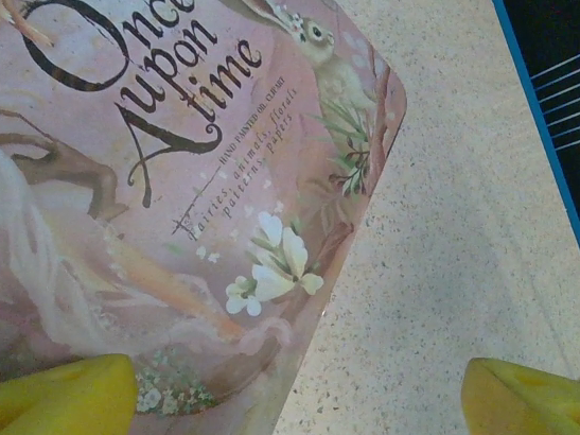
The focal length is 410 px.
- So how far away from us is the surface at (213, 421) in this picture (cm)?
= 10.9
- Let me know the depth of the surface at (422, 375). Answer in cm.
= 29.3
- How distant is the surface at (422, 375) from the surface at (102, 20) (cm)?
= 28.6
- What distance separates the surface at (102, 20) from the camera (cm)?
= 11.4
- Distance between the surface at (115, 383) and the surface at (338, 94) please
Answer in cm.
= 13.0
